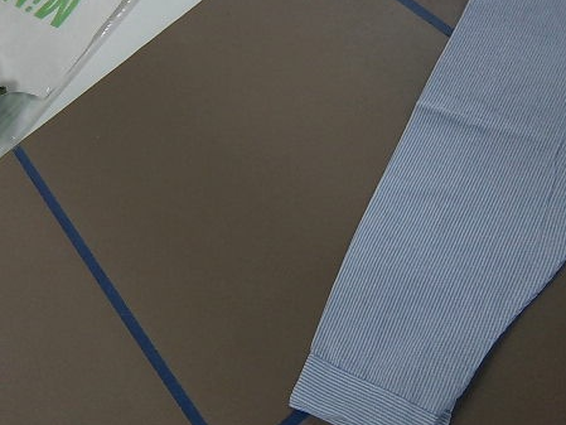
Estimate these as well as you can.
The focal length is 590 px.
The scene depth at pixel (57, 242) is 0.567m.
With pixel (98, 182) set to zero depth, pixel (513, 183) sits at -0.089m.
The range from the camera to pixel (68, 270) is 0.553m.
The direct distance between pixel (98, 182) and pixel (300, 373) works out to 0.276m.
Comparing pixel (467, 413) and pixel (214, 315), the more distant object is pixel (214, 315).
